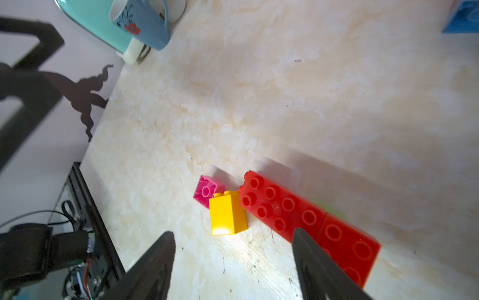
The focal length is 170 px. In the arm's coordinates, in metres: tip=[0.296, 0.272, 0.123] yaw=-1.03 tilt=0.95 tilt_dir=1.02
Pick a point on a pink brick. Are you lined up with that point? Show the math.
Pink brick: at (207, 191)
Spot straight below the gripper: (268, 231)
Error right in the image ≈ -0.101 m
Error up in the image ≈ 0.036 m
Image right, in the arm's axes = (cos(yaw), sin(yaw)) = (cos(-1.03), sin(-1.03)) = (0.515, -0.857)
Image up, in the arm's axes = (-sin(yaw), cos(yaw)) = (0.857, 0.515)
Move = error right * image right + error up * image up = -0.101 * (0.515, -0.857) + 0.036 * (0.857, 0.515) = (-0.021, 0.105) m
Goal = tip + move = (0.296, 0.272) + (-0.021, 0.105) = (0.275, 0.377) m
Length of the move = sqrt((-0.021)^2 + 0.105^2) = 0.107 m
Lined up (within 0.02 m)? 0.107 >= 0.02, so no
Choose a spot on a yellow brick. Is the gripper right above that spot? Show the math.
Yellow brick: at (227, 214)
Spot straight below the gripper: (268, 231)
Error right in the image ≈ -0.058 m
Error up in the image ≈ 0.010 m
Image right, in the arm's axes = (cos(yaw), sin(yaw)) = (cos(-1.03), sin(-1.03)) = (0.515, -0.857)
Image up, in the arm's axes = (-sin(yaw), cos(yaw)) = (0.857, 0.515)
Move = error right * image right + error up * image up = -0.058 * (0.515, -0.857) + 0.010 * (0.857, 0.515) = (-0.021, 0.055) m
Goal = tip + move = (0.296, 0.272) + (-0.021, 0.055) = (0.275, 0.327) m
Length of the move = sqrt((-0.021)^2 + 0.055^2) = 0.059 m
Lined up (within 0.02 m)? 0.059 >= 0.02, so no
